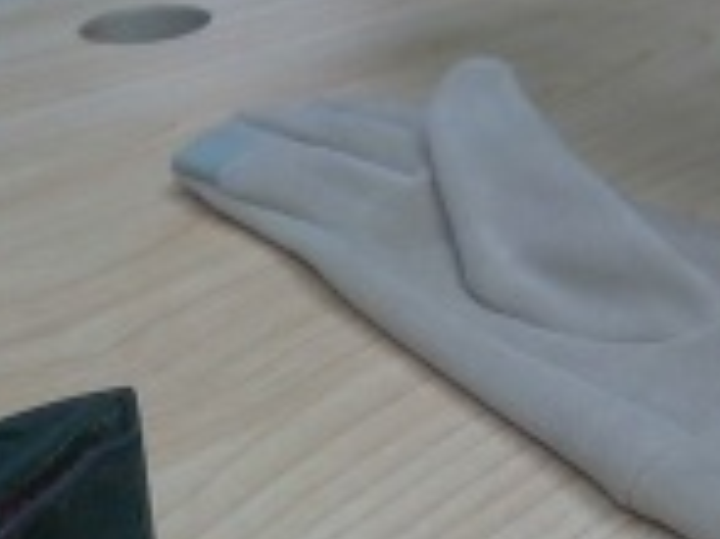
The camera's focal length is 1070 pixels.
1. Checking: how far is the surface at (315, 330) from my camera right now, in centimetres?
Somewhere near 24.7 cm.
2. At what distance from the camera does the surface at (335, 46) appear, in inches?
About 16.4 in.
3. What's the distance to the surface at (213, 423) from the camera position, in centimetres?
I'd estimate 22.1 cm.
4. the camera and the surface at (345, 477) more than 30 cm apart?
No
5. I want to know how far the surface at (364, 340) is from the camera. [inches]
Somewhere near 9.5 in.
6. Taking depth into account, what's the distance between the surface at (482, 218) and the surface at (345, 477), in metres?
0.081 m or so.
